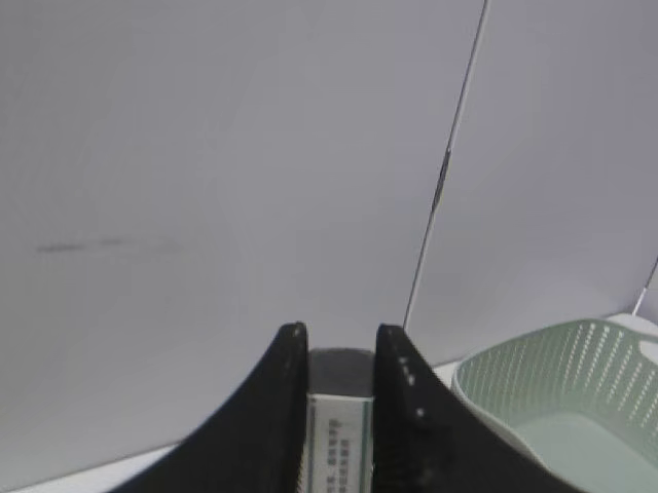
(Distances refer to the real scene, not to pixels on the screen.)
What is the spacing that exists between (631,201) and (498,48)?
303 millimetres

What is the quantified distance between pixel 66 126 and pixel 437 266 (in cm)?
31.2

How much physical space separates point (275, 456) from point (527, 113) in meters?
0.417

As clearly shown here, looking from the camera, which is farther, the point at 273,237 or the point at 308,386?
the point at 273,237

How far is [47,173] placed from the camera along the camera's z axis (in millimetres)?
263

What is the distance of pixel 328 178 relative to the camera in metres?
0.351

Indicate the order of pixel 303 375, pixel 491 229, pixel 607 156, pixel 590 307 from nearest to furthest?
pixel 303 375 → pixel 491 229 → pixel 607 156 → pixel 590 307

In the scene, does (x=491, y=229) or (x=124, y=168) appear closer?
(x=124, y=168)

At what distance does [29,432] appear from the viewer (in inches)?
12.37

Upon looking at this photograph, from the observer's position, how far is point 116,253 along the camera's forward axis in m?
0.298

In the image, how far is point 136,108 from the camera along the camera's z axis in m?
0.271

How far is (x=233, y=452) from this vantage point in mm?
69

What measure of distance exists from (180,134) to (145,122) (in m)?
0.020

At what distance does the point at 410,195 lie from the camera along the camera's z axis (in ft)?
1.306

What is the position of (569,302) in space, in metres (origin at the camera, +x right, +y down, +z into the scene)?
(0.281, 0.087, 0.595)

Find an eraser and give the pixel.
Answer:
[340, 411]

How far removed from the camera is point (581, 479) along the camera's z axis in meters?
0.402

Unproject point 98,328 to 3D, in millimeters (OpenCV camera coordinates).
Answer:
(-140, 61, 310)
